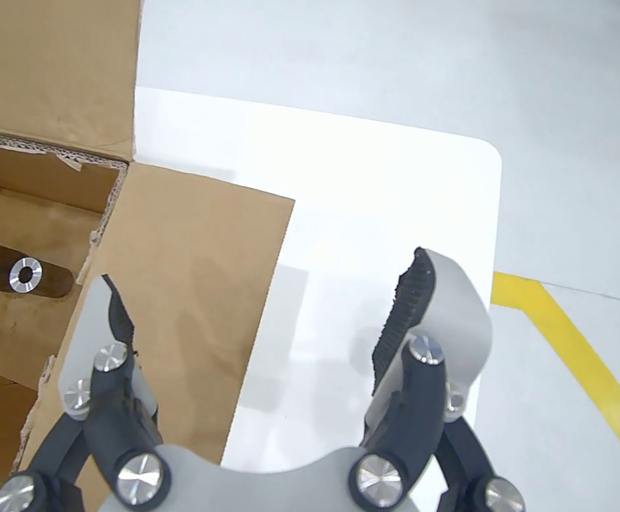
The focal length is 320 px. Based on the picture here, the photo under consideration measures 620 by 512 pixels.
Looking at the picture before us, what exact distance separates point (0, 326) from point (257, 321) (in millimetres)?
364

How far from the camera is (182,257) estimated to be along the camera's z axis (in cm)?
19.0

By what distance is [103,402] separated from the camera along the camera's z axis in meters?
0.07

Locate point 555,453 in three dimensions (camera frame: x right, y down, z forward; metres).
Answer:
(0.639, 0.511, 0.817)

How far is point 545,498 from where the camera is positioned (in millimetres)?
786

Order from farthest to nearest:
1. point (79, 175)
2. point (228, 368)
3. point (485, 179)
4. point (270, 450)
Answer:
1. point (485, 179)
2. point (270, 450)
3. point (79, 175)
4. point (228, 368)

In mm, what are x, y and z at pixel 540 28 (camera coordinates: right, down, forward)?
(934, -920, 1287)

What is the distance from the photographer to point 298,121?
0.41 meters

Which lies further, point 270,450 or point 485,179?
point 485,179

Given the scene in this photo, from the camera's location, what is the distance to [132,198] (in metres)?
0.20

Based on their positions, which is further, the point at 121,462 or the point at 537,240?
the point at 537,240

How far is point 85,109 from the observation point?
0.651 feet

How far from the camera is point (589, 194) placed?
105.0 centimetres

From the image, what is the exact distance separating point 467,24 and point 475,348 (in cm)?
163.9

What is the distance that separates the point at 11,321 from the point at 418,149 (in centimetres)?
52.7

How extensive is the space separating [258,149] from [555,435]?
1030 millimetres

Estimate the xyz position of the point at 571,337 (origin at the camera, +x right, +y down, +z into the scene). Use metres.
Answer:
(0.726, 0.227, 0.907)

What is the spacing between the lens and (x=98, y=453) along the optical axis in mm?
60

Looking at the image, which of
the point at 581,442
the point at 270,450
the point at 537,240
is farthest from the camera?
the point at 537,240

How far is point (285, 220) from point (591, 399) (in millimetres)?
1099

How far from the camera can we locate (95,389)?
70mm

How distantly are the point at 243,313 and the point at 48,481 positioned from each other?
0.12 meters

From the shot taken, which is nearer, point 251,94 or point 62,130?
point 62,130
